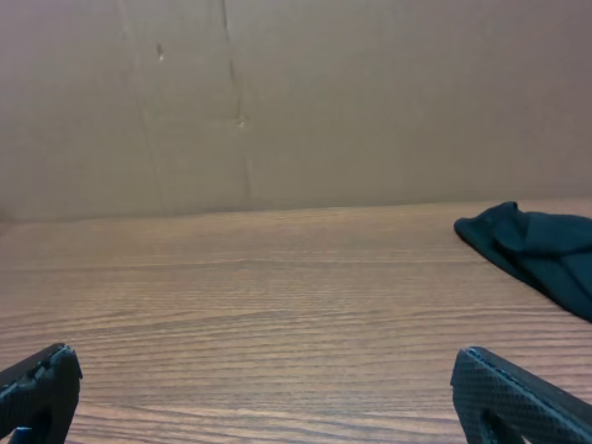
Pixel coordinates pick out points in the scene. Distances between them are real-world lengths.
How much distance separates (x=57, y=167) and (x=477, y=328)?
0.641 metres

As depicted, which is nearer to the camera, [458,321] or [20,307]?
[458,321]

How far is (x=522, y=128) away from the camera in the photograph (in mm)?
597

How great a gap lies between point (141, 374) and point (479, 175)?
542 millimetres

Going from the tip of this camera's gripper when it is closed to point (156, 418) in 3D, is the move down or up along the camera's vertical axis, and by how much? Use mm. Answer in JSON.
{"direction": "down", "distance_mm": 117}

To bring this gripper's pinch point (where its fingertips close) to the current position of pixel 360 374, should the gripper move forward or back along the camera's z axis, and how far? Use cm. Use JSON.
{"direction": "forward", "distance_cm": 23.8}

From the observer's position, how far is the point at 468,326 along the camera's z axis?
0.378 meters

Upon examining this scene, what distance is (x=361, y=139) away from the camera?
1.990 feet

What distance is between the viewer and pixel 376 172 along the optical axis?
2.060ft

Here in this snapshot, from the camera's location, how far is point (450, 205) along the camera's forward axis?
622mm

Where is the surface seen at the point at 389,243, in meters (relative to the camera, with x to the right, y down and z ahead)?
(0.119, 0.028, 0.526)

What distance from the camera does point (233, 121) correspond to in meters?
0.597

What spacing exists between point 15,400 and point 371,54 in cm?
57.6

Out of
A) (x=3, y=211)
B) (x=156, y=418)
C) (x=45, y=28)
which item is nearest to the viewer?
(x=156, y=418)

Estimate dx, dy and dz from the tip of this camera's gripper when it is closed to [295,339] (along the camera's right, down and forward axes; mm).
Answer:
(6, 75, 279)

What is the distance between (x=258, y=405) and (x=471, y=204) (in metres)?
0.462

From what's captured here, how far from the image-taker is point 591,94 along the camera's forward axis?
22.69 inches

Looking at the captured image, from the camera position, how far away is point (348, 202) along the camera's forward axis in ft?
2.130

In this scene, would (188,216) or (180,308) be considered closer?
(180,308)

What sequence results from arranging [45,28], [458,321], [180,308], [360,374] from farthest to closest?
[45,28], [180,308], [458,321], [360,374]

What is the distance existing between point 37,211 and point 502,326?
710 millimetres

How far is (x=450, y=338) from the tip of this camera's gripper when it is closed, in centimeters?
31.3

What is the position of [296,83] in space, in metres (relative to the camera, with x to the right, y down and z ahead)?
(0.000, -0.199, 0.573)

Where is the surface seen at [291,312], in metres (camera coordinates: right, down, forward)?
(-0.005, 0.092, 0.410)

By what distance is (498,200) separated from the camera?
0.638 m

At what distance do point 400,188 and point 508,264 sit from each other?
0.223m

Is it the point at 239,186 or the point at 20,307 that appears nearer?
the point at 20,307
